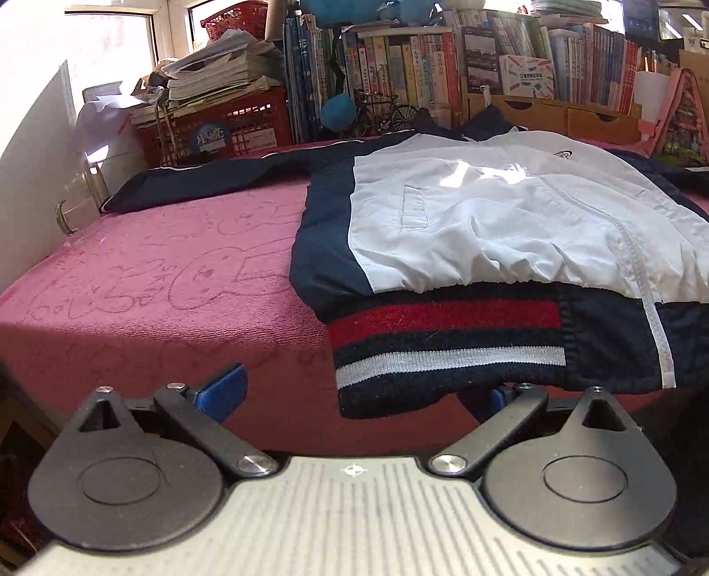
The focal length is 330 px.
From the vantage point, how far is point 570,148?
39.5 centimetres

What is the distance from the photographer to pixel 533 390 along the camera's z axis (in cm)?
8.7

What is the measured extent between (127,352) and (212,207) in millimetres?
231

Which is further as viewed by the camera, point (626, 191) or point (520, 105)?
point (520, 105)

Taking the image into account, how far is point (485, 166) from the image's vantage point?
34.0 cm

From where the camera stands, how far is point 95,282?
0.252 meters

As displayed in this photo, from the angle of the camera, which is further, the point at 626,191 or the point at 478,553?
the point at 626,191

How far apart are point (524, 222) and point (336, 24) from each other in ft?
2.021

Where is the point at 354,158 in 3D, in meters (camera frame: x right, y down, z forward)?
(0.001, -0.172, 0.421)

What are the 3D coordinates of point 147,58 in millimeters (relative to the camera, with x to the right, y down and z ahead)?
(-567, -630, 611)

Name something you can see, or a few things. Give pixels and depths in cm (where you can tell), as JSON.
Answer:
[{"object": "glass mug", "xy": [84, 199]}, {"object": "pink bunny cloth", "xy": [168, 283], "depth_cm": 22.7}, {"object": "red crate", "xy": [221, 129], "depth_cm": 61.3}]

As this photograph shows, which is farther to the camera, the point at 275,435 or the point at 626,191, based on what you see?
the point at 626,191

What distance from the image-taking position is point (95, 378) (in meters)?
0.196

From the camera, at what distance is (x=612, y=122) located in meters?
0.531

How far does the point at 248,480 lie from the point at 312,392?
0.382ft

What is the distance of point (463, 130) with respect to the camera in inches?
22.32

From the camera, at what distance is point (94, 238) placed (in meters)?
0.374

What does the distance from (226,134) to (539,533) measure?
0.753 m
